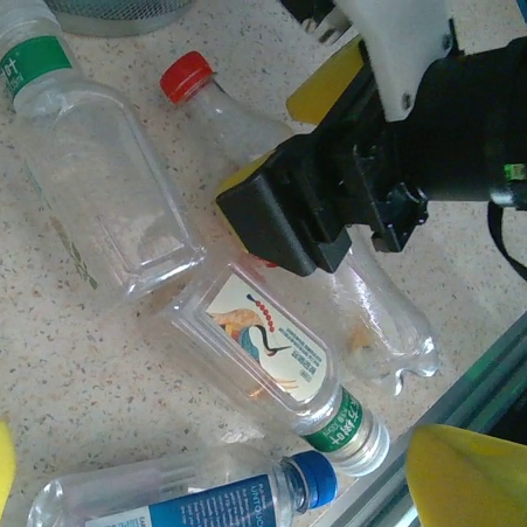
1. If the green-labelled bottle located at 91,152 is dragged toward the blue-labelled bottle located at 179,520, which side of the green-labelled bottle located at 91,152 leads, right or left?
Right
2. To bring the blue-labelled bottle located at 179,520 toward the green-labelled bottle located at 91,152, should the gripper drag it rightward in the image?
No
